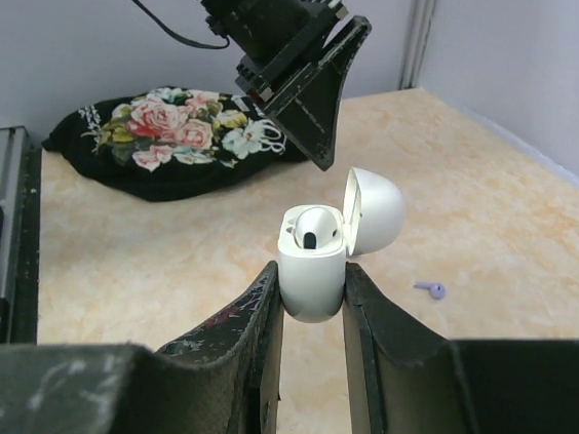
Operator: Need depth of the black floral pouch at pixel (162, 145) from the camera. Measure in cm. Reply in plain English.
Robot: From where the picture was taken, the black floral pouch at pixel (162, 145) is about 53.9 cm away.
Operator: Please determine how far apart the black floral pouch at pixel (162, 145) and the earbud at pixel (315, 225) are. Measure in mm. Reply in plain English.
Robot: Straight-line distance, the black floral pouch at pixel (162, 145) to the earbud at pixel (315, 225): 484 mm.
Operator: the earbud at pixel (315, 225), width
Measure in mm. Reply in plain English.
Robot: To fit around the earbud at pixel (315, 225), the fingers should spread 13 mm.
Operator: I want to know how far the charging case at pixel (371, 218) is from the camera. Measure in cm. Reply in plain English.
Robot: The charging case at pixel (371, 218) sits 12.3 cm from the camera.
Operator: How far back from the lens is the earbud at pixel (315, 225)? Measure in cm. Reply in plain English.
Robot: From where the picture was taken, the earbud at pixel (315, 225) is about 11.8 cm away.
